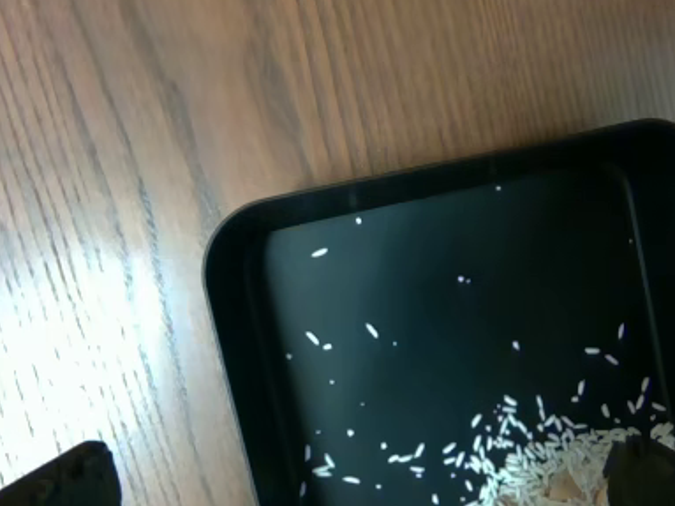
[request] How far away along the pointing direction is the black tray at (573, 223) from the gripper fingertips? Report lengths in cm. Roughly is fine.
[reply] 16cm
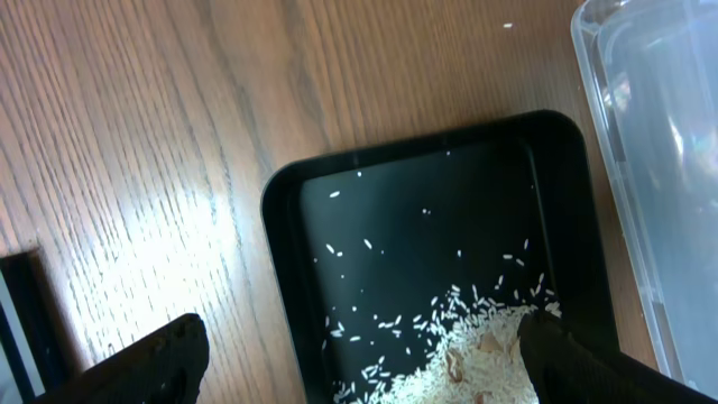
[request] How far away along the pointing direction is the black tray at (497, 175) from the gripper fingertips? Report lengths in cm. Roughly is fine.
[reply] 16cm
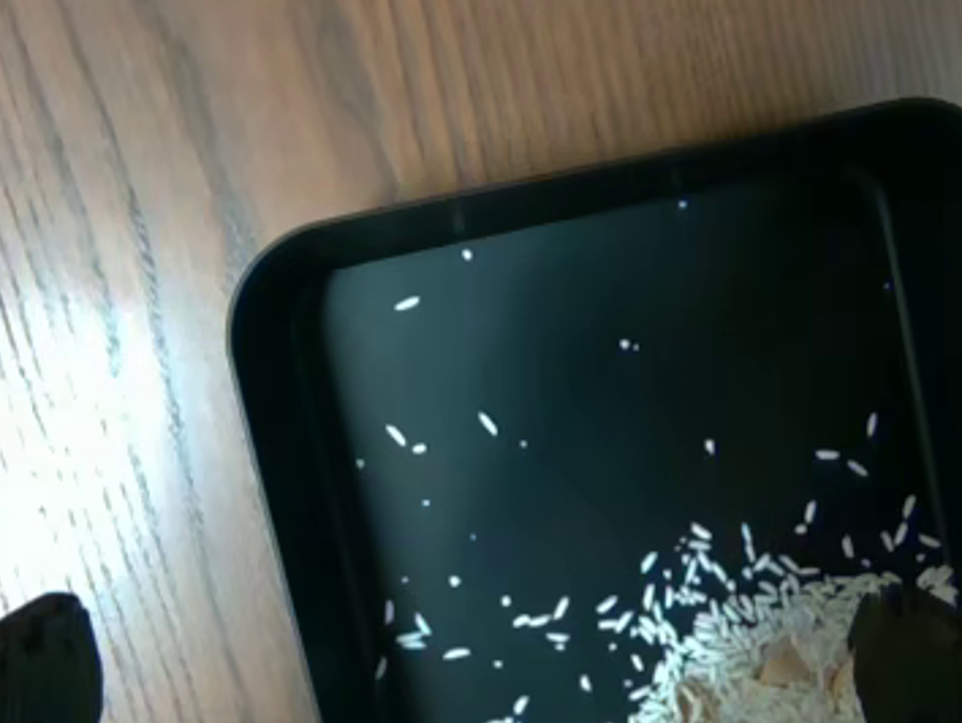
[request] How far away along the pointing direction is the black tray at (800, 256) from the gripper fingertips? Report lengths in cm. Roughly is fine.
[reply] 16cm
